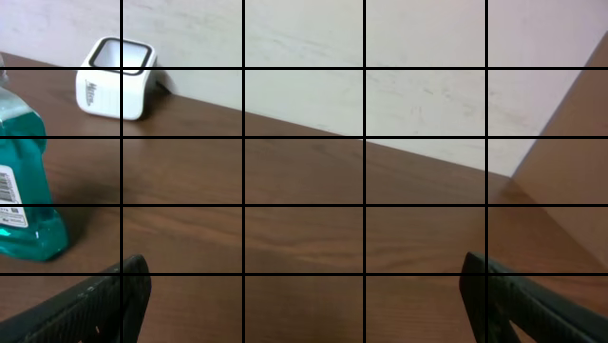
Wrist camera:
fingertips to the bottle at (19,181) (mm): 214
